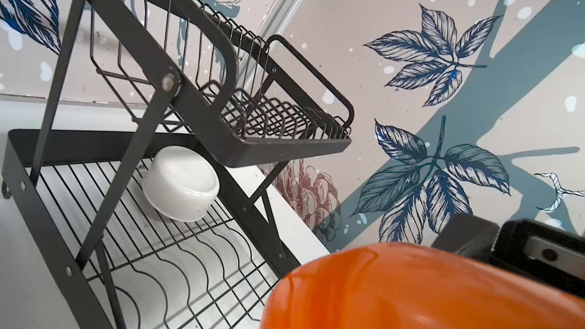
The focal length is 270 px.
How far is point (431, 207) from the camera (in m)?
0.60
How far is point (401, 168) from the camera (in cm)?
61.3
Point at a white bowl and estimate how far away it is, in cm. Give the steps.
Location: (181, 184)
Edges: (149, 167), (213, 201)
Size in the image = √((213 - 149)² + (201 - 167)²) = 72 px
Real size ≈ 9.7 cm
Depth = focal length × real size / size in the image = 270 × 9.7 / 72 = 36.4 cm
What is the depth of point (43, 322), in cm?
25.1
